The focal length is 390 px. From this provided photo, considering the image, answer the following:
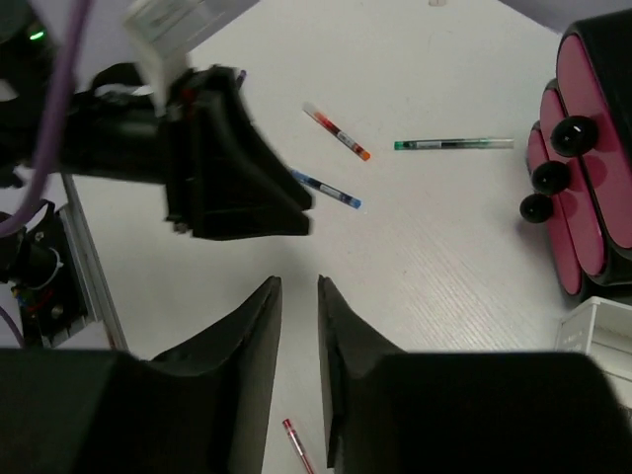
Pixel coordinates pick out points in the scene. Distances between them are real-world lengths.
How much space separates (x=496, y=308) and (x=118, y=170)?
1.207 feet

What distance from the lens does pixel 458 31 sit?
0.553 metres

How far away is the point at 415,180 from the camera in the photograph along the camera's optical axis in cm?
48.0

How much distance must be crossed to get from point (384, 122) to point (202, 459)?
20.31 inches

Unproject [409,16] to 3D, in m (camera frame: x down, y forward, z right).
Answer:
(-0.349, 0.591, 0.143)

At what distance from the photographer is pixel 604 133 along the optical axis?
0.264 m

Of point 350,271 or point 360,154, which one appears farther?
point 360,154

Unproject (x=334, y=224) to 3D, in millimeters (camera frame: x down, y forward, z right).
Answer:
(-23, 488, 23)

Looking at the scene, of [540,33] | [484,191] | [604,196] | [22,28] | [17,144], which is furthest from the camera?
[540,33]

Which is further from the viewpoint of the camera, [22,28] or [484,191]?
[484,191]

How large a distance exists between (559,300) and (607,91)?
20.8cm

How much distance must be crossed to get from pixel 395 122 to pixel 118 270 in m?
0.444

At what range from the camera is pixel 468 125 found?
19.21 inches

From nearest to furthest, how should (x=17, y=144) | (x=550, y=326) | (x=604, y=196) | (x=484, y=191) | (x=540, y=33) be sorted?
(x=17, y=144), (x=604, y=196), (x=550, y=326), (x=484, y=191), (x=540, y=33)

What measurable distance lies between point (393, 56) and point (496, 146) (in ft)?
0.705

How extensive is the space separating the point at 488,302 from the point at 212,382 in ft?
1.283

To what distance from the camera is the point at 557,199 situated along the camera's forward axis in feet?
1.198

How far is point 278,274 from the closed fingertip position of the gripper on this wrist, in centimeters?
33.7

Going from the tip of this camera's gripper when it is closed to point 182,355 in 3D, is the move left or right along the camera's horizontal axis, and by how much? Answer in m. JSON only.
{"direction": "left", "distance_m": 0.021}

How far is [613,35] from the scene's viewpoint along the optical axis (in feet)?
0.892

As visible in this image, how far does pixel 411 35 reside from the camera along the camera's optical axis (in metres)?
0.575

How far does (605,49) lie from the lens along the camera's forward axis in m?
0.269

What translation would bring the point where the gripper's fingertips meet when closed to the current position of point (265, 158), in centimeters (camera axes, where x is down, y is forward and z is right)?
(-8.1, 14.6, -3.3)

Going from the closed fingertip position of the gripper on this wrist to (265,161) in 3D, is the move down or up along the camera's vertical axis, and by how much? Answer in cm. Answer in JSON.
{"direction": "up", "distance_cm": 7.9}

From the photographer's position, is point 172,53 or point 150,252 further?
point 150,252

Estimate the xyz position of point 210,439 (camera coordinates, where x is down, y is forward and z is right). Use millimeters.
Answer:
(35, 68, -19)

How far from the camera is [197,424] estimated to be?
60 mm
